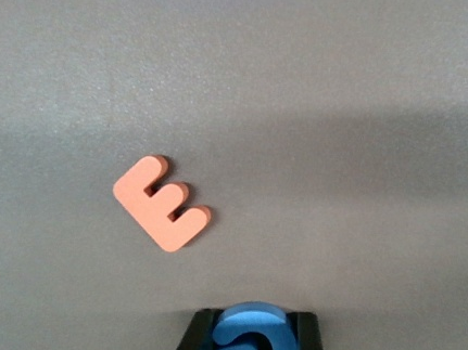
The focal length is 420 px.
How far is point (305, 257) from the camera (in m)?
0.15
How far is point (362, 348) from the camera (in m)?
0.16
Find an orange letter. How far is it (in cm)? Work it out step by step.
Position in the image: (151, 208)
Opposite edges: (131, 168), (192, 237)
Apparent size = √((192 − 131)² + (237 − 168)²) = 92 px
Physical size ≈ 3.2 cm
Distance = focal length × physical size ÷ apparent size = 420 × 3.2 ÷ 92 = 14.6 cm
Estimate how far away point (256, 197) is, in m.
0.15
